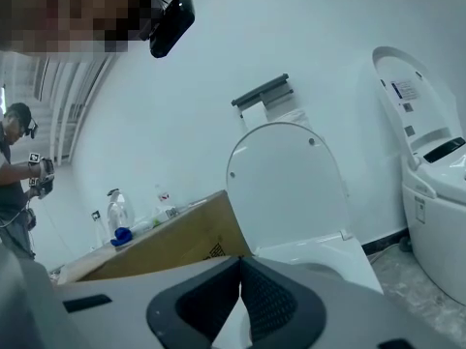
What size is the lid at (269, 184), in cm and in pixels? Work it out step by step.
True size ~ 35.5 cm
Edge pixels: (229, 193), (338, 171)
Size in pixels = sqrt((338 - 229)**2 + (193 - 171)**2) = 111 px
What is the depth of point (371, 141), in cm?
56.0
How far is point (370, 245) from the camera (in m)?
0.662
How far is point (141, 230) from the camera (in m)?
0.590
